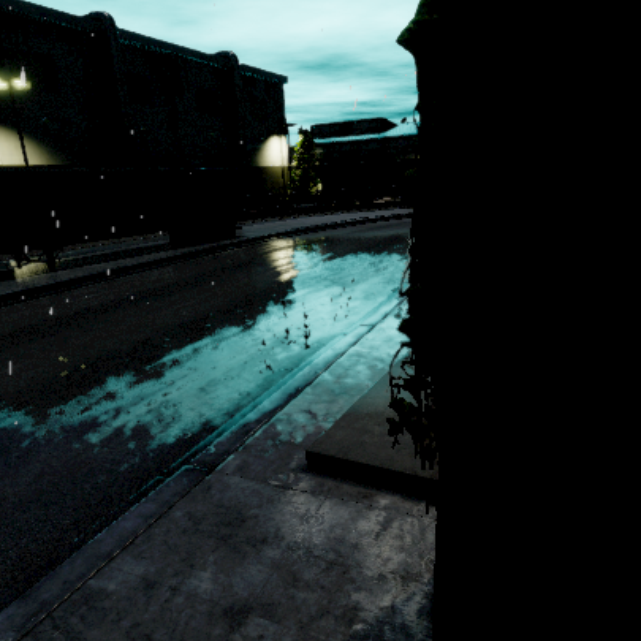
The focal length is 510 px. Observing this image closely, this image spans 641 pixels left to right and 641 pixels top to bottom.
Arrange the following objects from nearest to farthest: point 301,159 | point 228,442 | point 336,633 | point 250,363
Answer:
point 336,633 < point 228,442 < point 250,363 < point 301,159

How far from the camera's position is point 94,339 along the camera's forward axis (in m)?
10.9

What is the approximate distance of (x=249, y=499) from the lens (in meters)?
4.53

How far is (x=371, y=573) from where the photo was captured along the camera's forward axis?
141 inches

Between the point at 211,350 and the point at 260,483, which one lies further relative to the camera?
the point at 211,350

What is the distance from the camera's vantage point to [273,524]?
4169 mm

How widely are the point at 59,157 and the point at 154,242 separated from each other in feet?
62.8

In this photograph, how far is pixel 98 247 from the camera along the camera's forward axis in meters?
28.3

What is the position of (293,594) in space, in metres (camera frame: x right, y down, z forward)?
(-0.20, 1.94, 3.42)

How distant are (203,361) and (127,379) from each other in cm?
136

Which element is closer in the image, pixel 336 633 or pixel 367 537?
pixel 336 633

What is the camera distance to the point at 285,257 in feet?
72.2

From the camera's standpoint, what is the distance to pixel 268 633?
310 centimetres

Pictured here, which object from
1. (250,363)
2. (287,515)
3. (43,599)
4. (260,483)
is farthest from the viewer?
(250,363)

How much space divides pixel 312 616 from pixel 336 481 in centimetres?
160

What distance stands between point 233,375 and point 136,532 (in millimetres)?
4377

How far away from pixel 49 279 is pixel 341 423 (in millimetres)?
15542

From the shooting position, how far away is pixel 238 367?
345 inches

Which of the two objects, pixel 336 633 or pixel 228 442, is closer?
pixel 336 633

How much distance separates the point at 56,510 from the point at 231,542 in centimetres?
216

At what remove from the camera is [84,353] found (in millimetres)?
9911

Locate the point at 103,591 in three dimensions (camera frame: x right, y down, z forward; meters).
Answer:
(-1.58, 1.97, 3.50)

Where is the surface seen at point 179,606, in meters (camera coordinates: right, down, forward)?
(-0.98, 1.99, 3.34)
